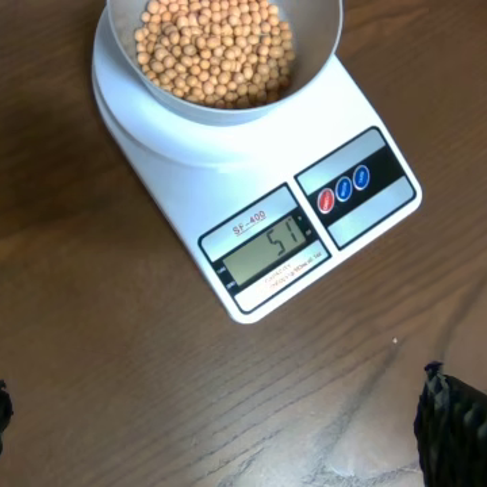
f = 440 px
1. If the end effector travels 10 cm straight along where it's pointed, does it stop short of the scale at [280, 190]?
A: No
B: Yes
B
2. If the end effector travels 30 cm straight along where it's pointed, does it stop short of the display?
A: No
B: Yes
A
3. how much do we shift the wrist sideways to center the fingers on the display
A: right by 4 cm
B: left by 4 cm
A
4. Could you work out how far sideways the hand must move to line up with the scale?
A: left by 4 cm
B: right by 4 cm
B
